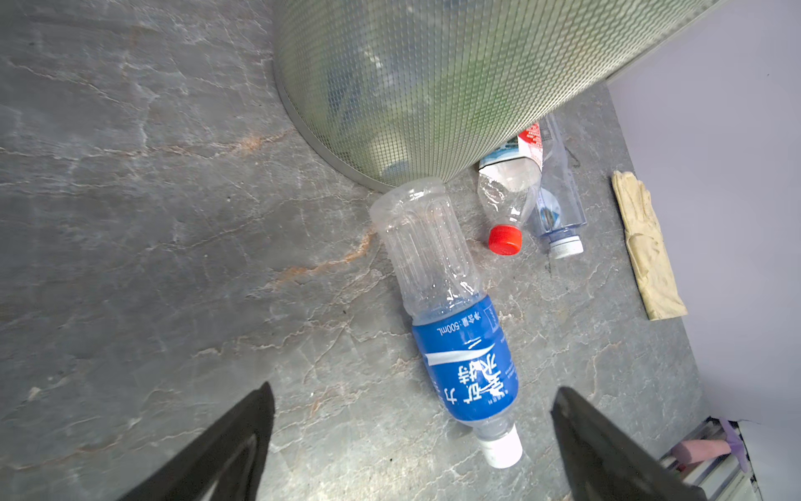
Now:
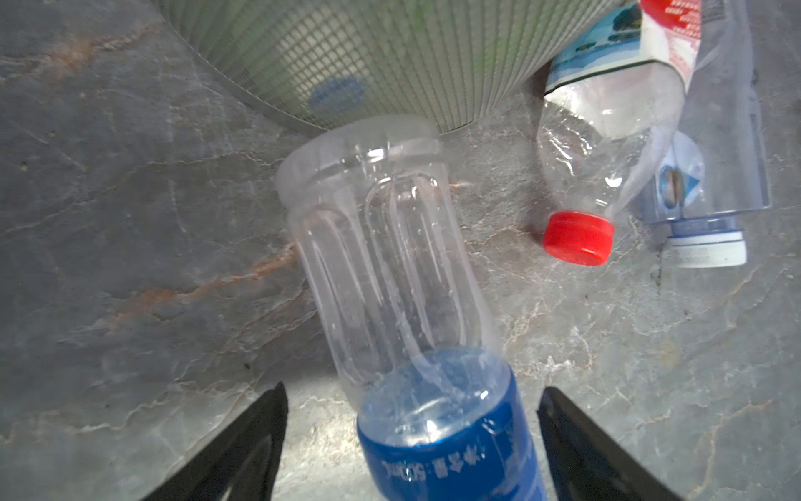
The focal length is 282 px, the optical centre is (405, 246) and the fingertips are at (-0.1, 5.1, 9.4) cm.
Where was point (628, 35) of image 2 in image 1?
[513, 145]
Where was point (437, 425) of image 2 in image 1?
[461, 305]
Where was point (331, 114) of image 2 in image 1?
[389, 176]
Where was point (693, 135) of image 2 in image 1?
[549, 190]
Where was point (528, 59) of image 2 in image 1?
[477, 157]
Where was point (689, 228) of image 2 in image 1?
[557, 237]
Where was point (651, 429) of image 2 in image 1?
[560, 357]
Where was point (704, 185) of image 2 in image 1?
[560, 216]
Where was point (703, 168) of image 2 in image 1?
[559, 207]
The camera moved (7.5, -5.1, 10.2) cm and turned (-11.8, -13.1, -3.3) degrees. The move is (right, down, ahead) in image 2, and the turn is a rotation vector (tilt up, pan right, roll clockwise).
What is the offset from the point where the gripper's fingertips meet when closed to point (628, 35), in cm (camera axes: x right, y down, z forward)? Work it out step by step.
Same point in image 1: (513, 145)
Lens distortion: small, but non-square pixels can throw off triangulation
Depth by eye ≈ 13.5 cm
Right of the camera ≈ 10.7 cm
Down from the camera ≈ -9.5 cm
Offset = (right, down, depth) - fingertips = (10.7, -9.5, 13.5) - (-0.1, 5.1, 9.4) = (10.8, -14.6, 4.1) cm
Between the fingers? no
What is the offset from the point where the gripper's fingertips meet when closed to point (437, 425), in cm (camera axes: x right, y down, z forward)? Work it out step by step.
Same point in image 1: (461, 305)
Lens distortion: small
With the camera's turn undone = (461, 305) rotated by (11.8, 13.1, 3.3) degrees = (528, 253)
Disparity in y = 253 - 425 = -172 px
Pixels from centre = 253 - 246 = 7 px
Depth = (focal length × move down - pixels from centre × move ahead) / disparity = (282 × (-5.1) - 7 × 10.2) / (-172) = (-1438.2 - 71.4) / (-172) = -1509.6 / (-172) = 8.8 cm
Right of the camera ≈ 1.0 cm
Down from the camera ≈ 5.2 cm
Offset = (right, down, depth) - fingertips = (1.0, 5.2, 8.8) - (-0.1, 5.1, 9.4) = (1.1, 0.1, -0.6) cm
Between the fingers? yes
